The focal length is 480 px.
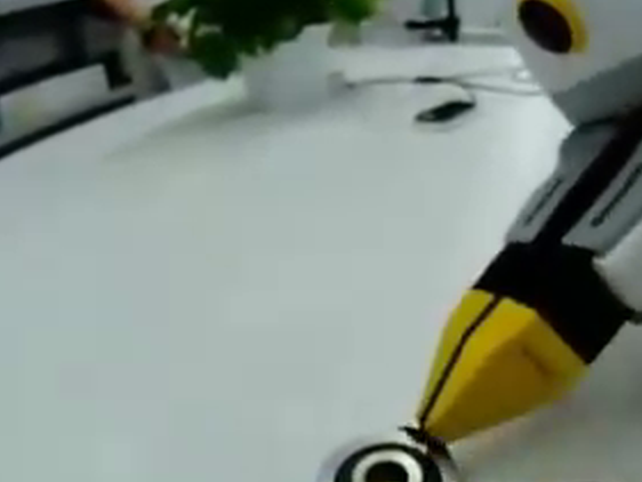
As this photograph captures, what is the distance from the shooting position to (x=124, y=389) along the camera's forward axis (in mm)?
205

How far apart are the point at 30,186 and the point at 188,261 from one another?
0.423 metres

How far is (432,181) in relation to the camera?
0.385 meters

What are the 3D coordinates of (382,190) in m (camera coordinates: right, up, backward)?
(0.048, 0.040, -0.377)

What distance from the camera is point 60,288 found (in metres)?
0.302

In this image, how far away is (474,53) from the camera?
134.5cm

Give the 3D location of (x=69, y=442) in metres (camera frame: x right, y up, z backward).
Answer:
(-0.112, -0.083, -0.177)

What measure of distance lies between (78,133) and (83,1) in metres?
1.656

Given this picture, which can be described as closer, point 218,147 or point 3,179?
point 218,147

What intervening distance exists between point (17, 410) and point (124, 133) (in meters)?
0.660

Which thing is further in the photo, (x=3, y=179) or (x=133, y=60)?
(x=133, y=60)

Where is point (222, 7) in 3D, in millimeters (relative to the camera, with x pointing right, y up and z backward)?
(-154, 339, -645)

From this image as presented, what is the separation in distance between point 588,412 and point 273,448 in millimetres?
120

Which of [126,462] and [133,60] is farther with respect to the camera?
[133,60]

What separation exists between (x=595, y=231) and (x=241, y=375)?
15.4cm

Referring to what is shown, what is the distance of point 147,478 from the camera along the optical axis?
0.519 ft

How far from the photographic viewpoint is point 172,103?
1009mm

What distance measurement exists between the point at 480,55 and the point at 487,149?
94.4 centimetres

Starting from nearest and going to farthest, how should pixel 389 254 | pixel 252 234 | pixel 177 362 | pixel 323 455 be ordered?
pixel 323 455 → pixel 177 362 → pixel 389 254 → pixel 252 234

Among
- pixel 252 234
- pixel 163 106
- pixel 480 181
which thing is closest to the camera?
pixel 252 234

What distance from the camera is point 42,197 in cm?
51.5

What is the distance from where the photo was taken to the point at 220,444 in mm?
171

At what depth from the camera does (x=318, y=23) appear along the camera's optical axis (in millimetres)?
696
